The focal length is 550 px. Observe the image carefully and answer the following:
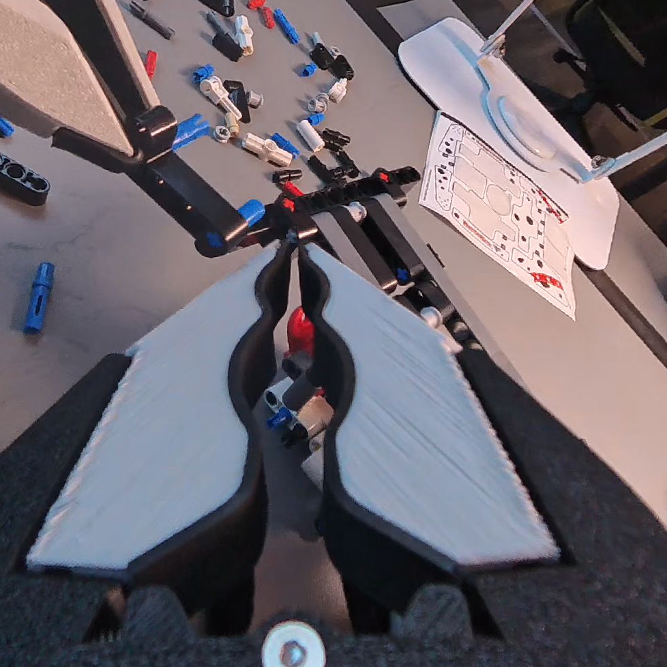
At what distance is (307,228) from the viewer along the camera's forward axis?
152 millimetres

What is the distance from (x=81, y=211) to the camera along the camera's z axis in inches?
7.49

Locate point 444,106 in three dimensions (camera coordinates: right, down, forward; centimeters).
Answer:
(7.8, -16.3, 38.9)

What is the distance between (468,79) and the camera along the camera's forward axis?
440 mm

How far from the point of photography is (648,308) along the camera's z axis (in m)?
0.447

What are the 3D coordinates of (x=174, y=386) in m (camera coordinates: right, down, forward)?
(-0.026, 0.008, 0.088)

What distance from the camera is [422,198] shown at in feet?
1.071

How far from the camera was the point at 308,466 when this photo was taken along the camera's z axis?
0.606 feet

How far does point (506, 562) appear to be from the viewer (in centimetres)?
6.7

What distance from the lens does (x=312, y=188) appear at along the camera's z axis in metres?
0.271

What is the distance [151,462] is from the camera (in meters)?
0.075

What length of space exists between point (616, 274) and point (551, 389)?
0.576 feet

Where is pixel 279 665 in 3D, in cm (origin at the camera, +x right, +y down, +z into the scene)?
(-0.5, 3.1, 5.3)
